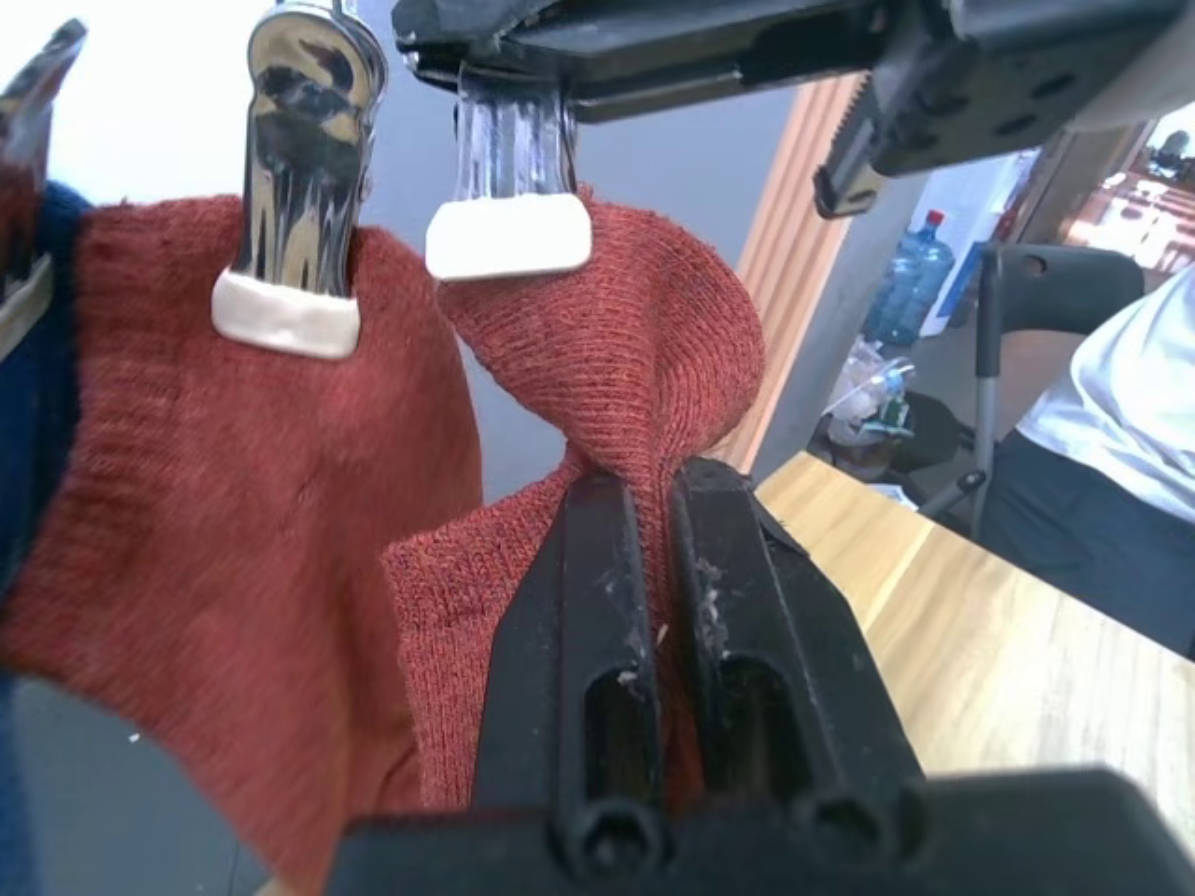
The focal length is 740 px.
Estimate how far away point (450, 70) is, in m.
0.108
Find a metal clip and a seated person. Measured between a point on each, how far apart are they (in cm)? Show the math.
Metal clip: pixel (295, 178), depth ≈ 10.5 cm
Seated person: pixel (1121, 430), depth ≈ 83.0 cm
Gap across the image ≈ 63.1 cm
Depth gap = 83.0 - 10.5 = 72.5 cm
Distance = √(gap across the image² + depth gap²) = √(63.1² + 72.5²) = 96.1 cm
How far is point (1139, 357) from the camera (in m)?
0.833
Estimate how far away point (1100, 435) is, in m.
0.841
